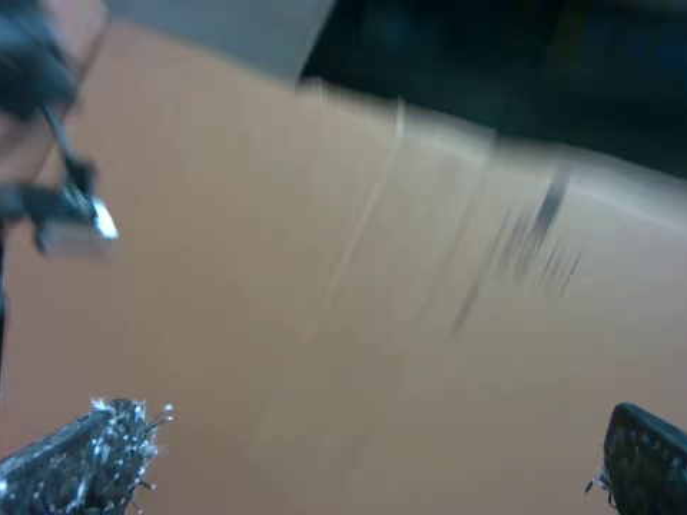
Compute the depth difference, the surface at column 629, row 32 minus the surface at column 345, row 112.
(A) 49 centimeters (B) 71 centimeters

(B) 71 centimeters

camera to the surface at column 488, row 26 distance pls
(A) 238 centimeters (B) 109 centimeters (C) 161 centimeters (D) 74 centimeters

(C) 161 centimeters

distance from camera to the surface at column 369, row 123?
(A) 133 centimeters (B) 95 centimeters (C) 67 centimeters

(C) 67 centimeters

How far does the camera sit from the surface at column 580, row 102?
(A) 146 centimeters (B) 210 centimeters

(A) 146 centimeters

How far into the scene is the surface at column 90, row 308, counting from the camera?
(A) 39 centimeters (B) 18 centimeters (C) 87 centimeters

(C) 87 centimeters

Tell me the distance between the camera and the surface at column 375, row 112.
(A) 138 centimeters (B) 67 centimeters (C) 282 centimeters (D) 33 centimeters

(B) 67 centimeters

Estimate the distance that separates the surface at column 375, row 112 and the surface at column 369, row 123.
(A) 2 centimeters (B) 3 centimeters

(A) 2 centimeters

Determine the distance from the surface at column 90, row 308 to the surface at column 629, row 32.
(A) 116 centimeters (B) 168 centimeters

(B) 168 centimeters

